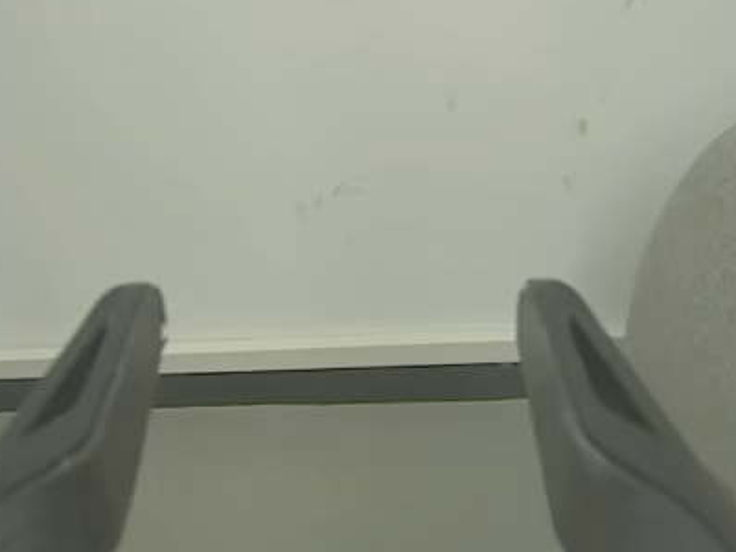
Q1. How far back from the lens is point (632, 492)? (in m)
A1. approximately 0.077 m

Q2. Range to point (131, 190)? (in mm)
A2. approximately 678 mm

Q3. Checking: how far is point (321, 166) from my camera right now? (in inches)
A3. approximately 25.6 in

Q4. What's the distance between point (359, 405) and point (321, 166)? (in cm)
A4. approximately 22.7 cm

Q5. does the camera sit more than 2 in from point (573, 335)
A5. yep

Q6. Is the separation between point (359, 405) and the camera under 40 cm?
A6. nope

